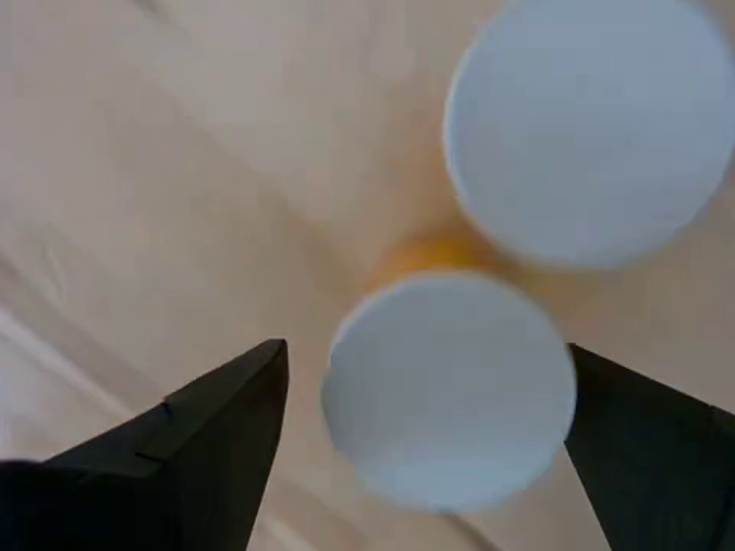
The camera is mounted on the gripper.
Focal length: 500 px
(1) Looking at this photo, is the spot at pixel (608,88) or the spot at pixel (394,144) farther from where the picture was taken?
Options: the spot at pixel (608,88) | the spot at pixel (394,144)
Solution: the spot at pixel (394,144)
(2) Which one is closer up, the spot at pixel (697,31) or the spot at pixel (259,45)?
Options: the spot at pixel (259,45) | the spot at pixel (697,31)
Solution: the spot at pixel (697,31)
(3) For this image, determine the depth of the spot at pixel (57,352).
Options: 5 cm | 9 cm | 39 cm | 19 cm
Solution: 19 cm
(4) What's the depth to the spot at pixel (84,247)?
Options: 18 cm | 5 cm | 12 cm | 7 cm
Solution: 18 cm
(5) The spot at pixel (46,97) is less than 40 cm from camera, true?
Options: Yes | No
Solution: Yes
